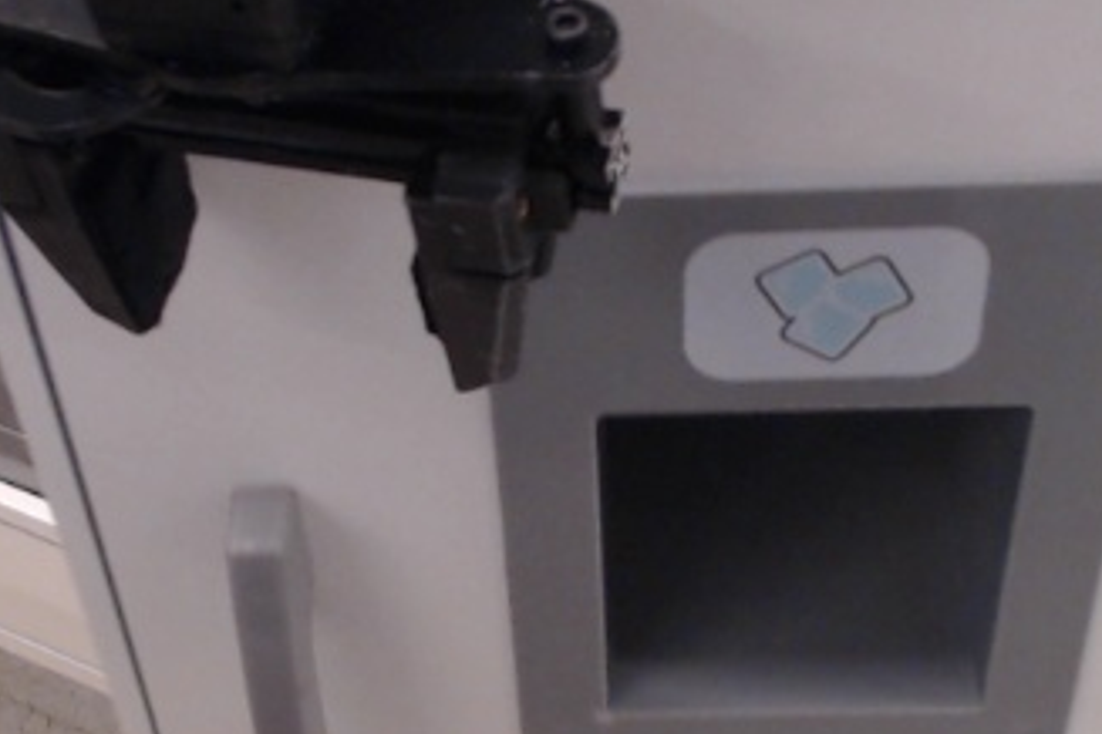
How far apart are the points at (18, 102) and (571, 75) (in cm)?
8.0
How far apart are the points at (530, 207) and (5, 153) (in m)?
0.074
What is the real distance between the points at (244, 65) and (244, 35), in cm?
0.6
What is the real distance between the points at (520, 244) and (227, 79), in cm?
4.4
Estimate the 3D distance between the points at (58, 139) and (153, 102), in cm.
1.4
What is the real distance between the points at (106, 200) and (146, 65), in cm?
4.3
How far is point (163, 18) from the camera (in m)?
0.255
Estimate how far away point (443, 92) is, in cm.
25.8
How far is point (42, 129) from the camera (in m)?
0.282
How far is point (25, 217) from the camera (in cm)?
29.7
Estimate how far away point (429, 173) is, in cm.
27.2
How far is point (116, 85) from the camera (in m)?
0.285
